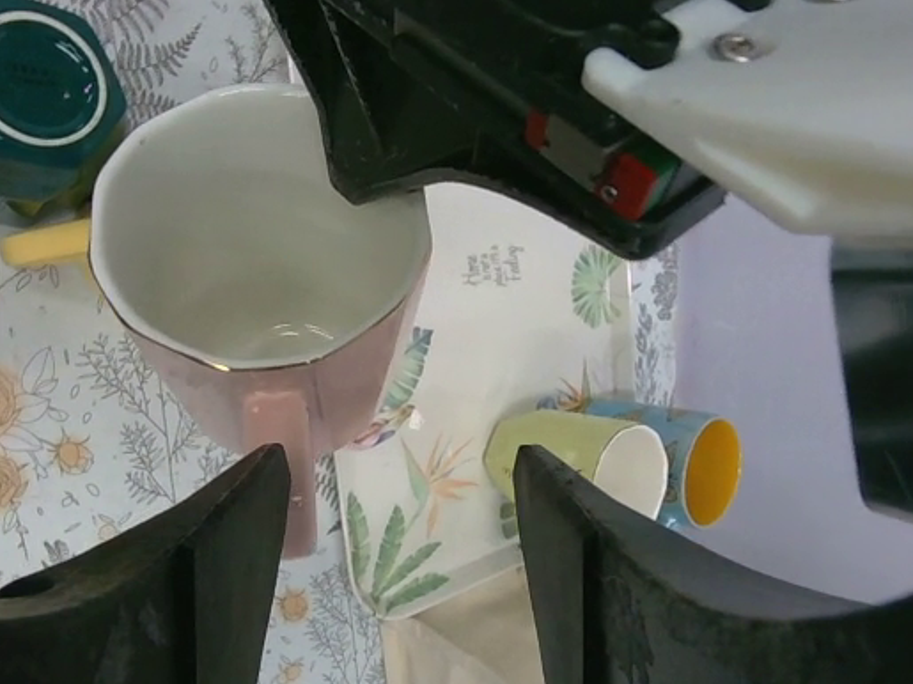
If a push sent the paler pink mug located at (265, 293) sliding away from the green mug located at (4, 100), which direction would it head from the camera's viewpoint, left or right?
=> Right.
After a horizontal flip of the picture, which one should I tell a viewer is the rightmost, the paler pink mug located at (265, 293) or the green mug located at (4, 100)?
=> The green mug.
